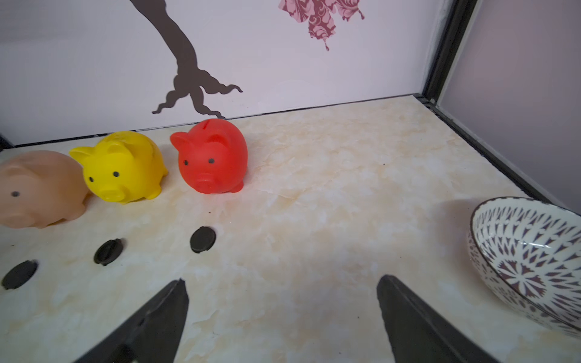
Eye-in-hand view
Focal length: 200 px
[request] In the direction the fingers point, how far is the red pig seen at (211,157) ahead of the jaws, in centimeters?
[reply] roughly 20.5 cm
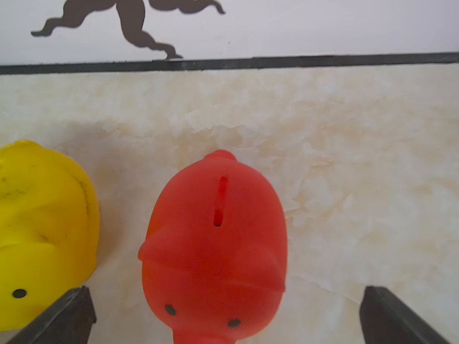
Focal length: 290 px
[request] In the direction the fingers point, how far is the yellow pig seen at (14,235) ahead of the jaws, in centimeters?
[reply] roughly 6.4 cm
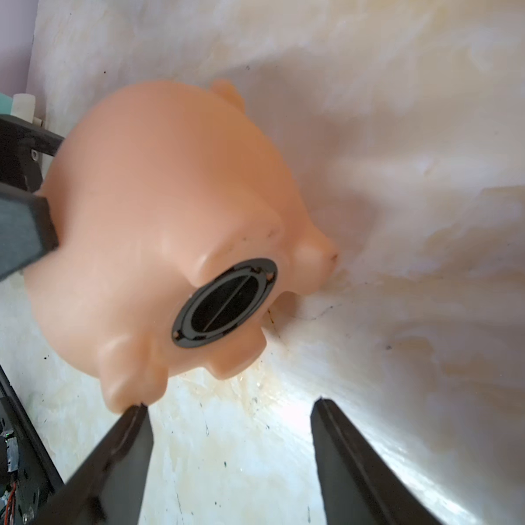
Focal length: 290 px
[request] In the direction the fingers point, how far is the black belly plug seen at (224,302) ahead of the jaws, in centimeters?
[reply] roughly 2.2 cm
